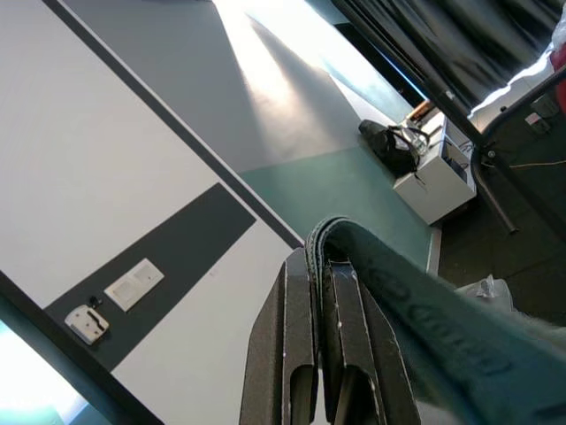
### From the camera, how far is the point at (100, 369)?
78.0 cm

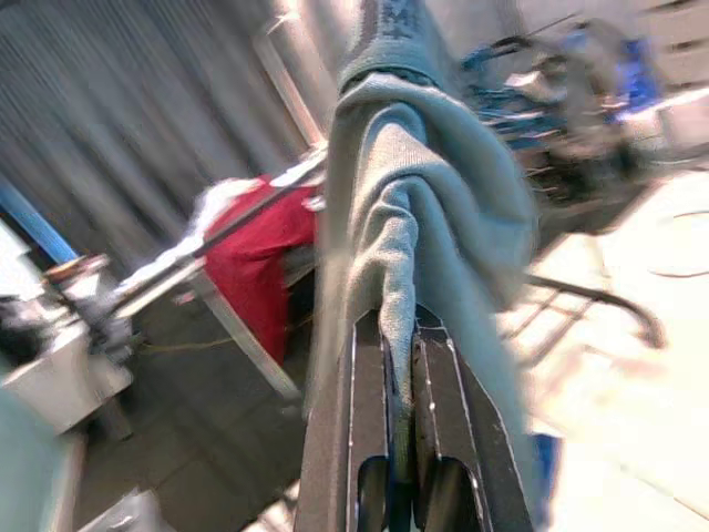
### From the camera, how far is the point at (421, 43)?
16.2 cm

